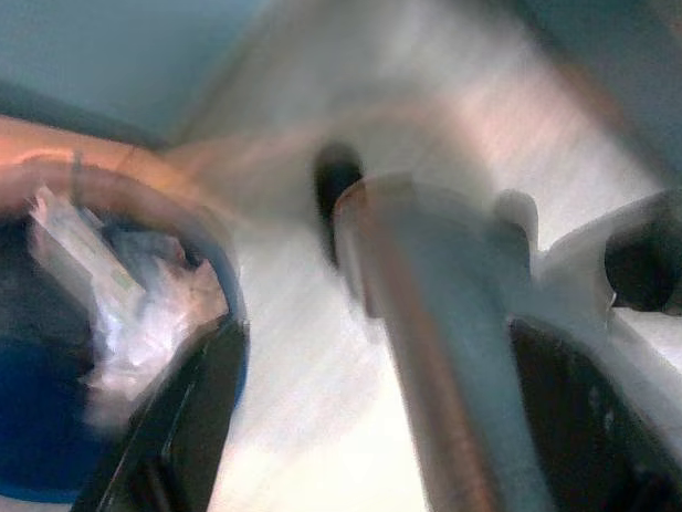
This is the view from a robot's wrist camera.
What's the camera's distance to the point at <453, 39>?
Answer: 586 mm.
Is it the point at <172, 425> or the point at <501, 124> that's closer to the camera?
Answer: The point at <172, 425>.
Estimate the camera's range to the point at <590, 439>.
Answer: 77 mm.
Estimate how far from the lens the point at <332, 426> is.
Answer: 663 mm.
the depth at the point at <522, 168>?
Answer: 612 mm.
